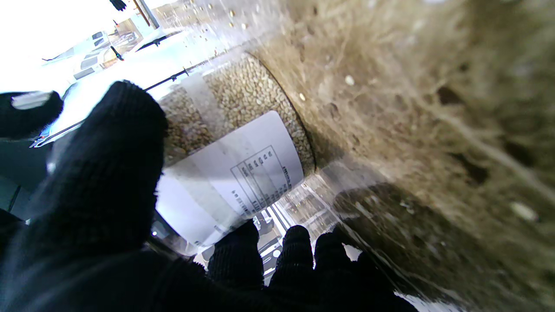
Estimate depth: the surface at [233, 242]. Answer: 12 centimeters or so.
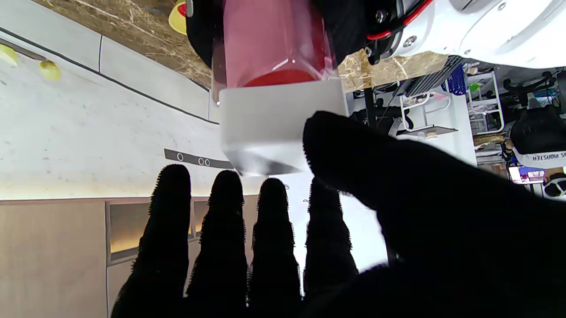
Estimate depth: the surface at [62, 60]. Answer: 55 centimeters or so.
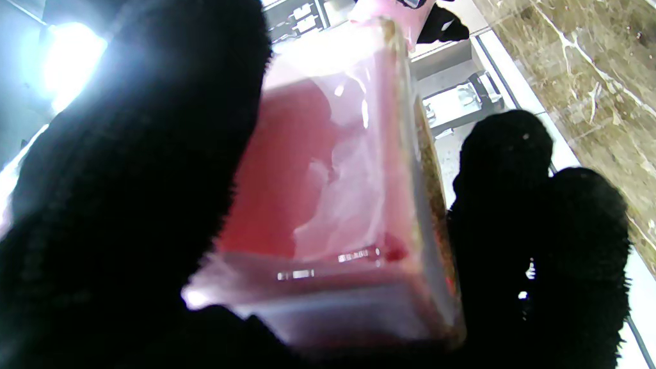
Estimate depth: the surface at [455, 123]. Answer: 68 centimeters or so.
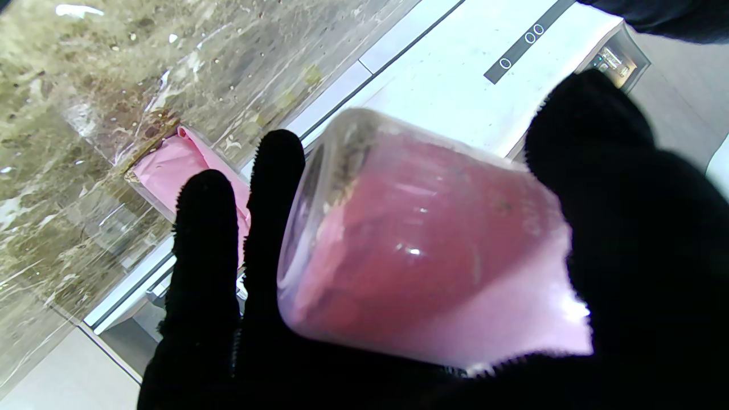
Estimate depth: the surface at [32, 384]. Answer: 49 centimeters or so.
